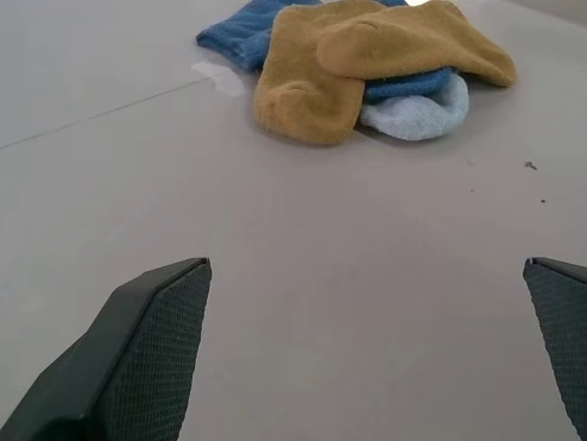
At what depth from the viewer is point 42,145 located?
0.292 meters

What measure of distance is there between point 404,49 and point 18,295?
26.4cm

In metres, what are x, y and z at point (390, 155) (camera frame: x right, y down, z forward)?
(0.060, -0.041, 0.290)

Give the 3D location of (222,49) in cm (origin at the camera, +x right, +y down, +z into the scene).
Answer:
(-5.7, -14.1, 39.3)

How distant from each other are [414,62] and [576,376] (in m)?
0.265

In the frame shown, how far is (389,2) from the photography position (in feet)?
1.313

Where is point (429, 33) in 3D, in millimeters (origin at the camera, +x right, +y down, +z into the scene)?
(100, -137, 340)

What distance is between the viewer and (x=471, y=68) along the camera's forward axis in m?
0.341

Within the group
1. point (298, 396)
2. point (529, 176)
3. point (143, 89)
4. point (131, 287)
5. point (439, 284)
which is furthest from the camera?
point (143, 89)

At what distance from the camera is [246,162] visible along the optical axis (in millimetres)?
281

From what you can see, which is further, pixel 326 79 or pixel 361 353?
pixel 326 79

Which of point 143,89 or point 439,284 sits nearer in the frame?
point 439,284

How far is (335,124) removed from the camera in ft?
0.973

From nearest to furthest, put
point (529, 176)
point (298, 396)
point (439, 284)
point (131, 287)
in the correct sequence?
point (131, 287) < point (298, 396) < point (439, 284) < point (529, 176)

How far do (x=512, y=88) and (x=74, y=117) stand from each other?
324mm

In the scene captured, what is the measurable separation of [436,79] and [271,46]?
121 mm

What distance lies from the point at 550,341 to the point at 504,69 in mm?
327

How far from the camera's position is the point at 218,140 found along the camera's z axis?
0.979ft

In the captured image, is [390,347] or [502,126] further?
[502,126]

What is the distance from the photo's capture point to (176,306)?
84 mm

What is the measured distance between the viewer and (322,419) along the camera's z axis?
6.46 inches

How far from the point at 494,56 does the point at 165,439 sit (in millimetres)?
375

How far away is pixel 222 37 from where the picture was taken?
15.51 inches
